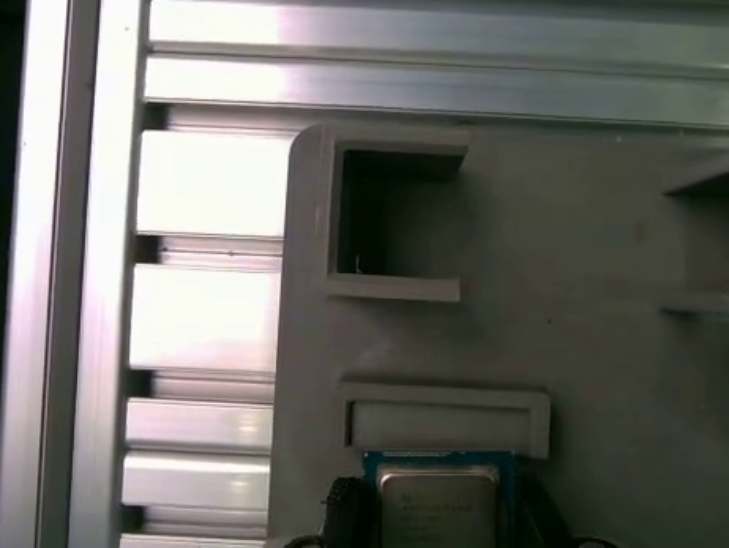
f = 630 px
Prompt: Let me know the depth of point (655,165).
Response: approx. 6.8in

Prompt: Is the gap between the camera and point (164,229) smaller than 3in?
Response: no

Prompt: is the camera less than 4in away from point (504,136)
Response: no

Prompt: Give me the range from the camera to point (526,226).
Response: approx. 6.9in

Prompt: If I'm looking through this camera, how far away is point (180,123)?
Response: approx. 7.5in

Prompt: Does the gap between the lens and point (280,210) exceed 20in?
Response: no

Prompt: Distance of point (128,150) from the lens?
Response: approx. 7.4in

